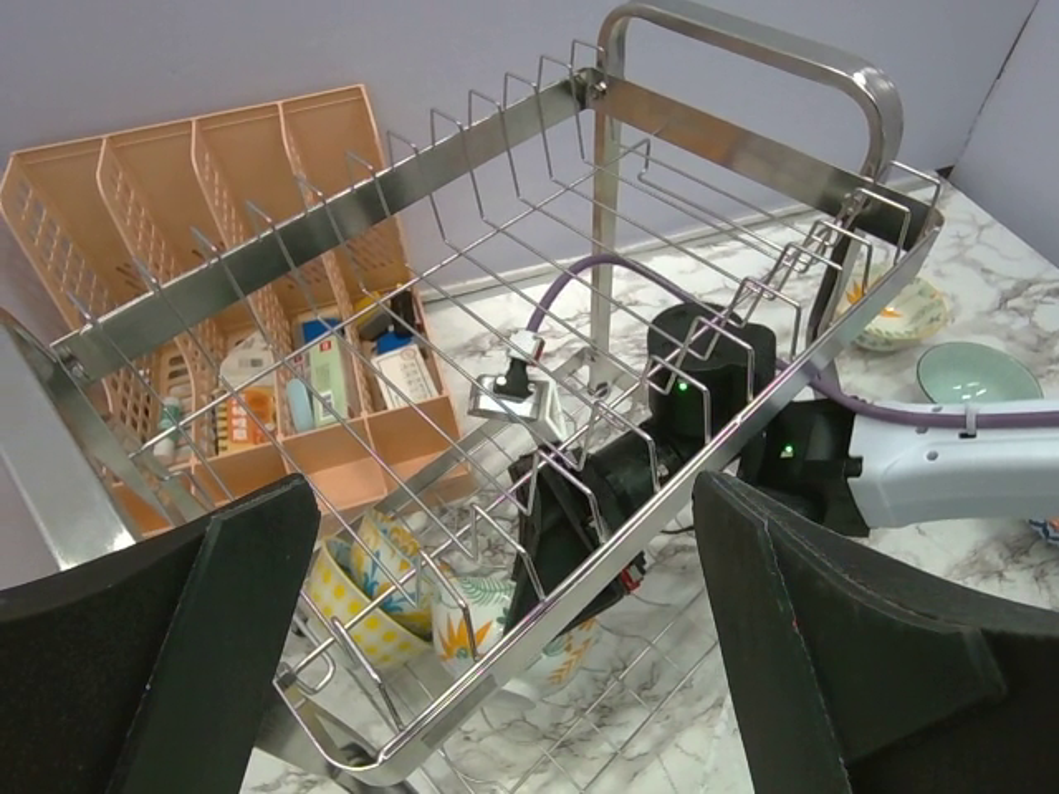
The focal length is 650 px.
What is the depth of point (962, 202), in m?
0.91
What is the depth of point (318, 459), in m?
0.65
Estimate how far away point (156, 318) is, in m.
0.32
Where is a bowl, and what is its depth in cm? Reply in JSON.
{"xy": [957, 373], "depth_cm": 67.3}
